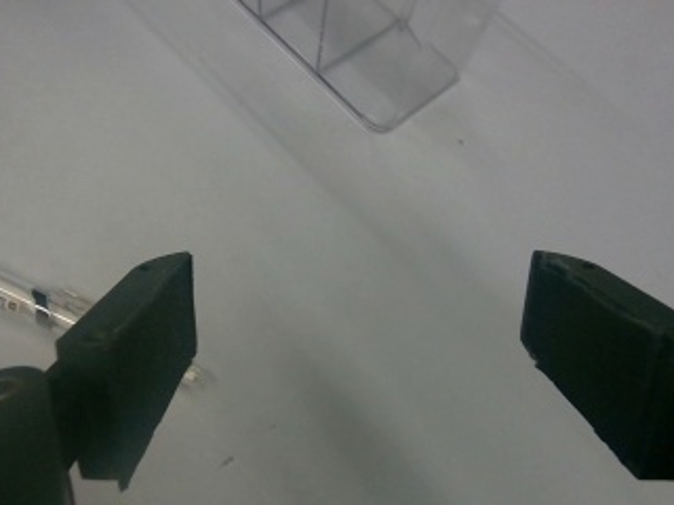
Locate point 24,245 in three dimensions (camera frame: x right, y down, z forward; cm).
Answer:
(-11.9, -0.3, 16.8)

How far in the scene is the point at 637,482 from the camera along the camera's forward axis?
16.9 centimetres

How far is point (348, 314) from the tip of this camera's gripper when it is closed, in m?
0.065

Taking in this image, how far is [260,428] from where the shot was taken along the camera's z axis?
0.517ft

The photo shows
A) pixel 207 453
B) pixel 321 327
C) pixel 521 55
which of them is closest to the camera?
pixel 207 453

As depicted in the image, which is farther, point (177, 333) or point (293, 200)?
point (293, 200)

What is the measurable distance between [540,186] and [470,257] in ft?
0.166

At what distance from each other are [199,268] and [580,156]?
178 millimetres

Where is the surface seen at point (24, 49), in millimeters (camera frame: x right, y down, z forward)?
(-141, -92, 198)

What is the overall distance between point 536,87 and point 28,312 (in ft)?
0.792

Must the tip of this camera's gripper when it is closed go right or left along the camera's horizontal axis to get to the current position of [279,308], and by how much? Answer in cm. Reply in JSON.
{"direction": "left", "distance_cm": 2.6}

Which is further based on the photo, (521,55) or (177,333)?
(521,55)

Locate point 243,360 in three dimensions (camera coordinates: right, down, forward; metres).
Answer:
(-0.034, 0.039, 0.164)

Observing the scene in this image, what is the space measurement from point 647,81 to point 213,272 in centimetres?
23.5

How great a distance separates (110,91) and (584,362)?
0.671 ft

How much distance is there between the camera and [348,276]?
18.1 cm

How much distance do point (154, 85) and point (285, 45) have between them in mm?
64

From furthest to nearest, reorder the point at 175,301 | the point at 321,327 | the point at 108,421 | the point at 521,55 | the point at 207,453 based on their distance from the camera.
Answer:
the point at 521,55 > the point at 321,327 > the point at 207,453 > the point at 175,301 > the point at 108,421

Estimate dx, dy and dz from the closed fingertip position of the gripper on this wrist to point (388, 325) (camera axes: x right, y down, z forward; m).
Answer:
(0.016, 0.021, 0.064)

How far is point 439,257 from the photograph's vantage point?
0.620 ft

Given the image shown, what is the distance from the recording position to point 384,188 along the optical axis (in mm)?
197

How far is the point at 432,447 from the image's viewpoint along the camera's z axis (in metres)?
0.163

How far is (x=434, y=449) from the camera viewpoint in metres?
0.163

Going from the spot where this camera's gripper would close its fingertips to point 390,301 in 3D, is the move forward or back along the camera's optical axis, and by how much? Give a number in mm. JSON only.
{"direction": "forward", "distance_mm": 67}

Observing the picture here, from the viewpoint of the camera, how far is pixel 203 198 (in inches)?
7.27

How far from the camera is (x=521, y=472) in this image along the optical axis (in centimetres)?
16.5

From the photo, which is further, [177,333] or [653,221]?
[653,221]
